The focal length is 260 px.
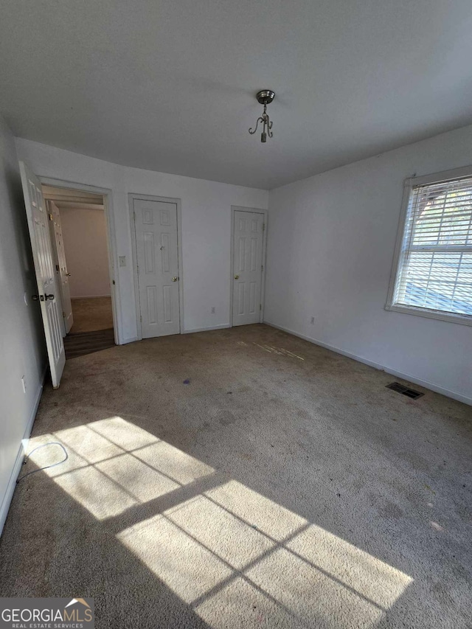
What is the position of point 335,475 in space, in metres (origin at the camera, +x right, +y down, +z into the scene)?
(0.64, 1.04, 1.68)

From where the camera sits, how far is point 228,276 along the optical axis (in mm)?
4707

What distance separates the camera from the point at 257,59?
1.56 meters

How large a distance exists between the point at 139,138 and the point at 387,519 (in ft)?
11.8

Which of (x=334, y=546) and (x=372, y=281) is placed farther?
(x=372, y=281)

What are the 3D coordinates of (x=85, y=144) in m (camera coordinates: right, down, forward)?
(-1.64, -1.85, 2.84)

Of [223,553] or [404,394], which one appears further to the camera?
[404,394]

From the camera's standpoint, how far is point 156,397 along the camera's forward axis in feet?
8.28

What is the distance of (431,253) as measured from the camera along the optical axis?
2.68 metres

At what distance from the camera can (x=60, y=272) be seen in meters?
4.06

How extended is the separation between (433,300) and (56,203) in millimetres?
7411

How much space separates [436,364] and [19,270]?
4.07 meters

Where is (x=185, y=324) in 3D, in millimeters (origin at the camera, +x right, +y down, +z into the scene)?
(-868, 177, 4484)

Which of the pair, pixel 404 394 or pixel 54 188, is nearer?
pixel 404 394

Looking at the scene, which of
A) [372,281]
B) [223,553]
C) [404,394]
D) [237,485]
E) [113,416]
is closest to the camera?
[223,553]

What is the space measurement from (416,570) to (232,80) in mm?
2911

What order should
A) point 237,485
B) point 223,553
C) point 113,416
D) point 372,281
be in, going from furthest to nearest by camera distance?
point 372,281 → point 113,416 → point 237,485 → point 223,553

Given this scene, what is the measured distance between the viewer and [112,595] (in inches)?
41.6

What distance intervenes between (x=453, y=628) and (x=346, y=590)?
0.38 m

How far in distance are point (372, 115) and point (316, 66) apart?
0.83 meters

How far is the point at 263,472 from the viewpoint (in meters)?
1.70

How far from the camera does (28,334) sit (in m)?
2.36

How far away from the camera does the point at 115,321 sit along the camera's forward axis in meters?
3.82
